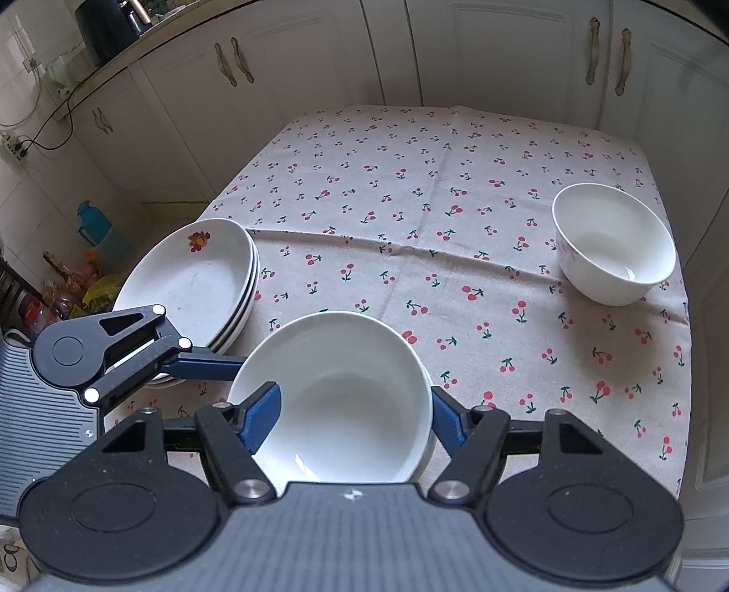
closest between point (599, 397) and point (474, 51): Point (599, 397)
farther one between point (154, 229) and point (564, 288): Point (154, 229)
Euclidean point (474, 51)–point (589, 286): 541 mm
d(point (154, 229), point (276, 348)): 1683 mm
point (589, 286) z distance from camera: 202 mm
depth reading for point (276, 348): 168 mm
point (359, 307) range from camera: 274 mm
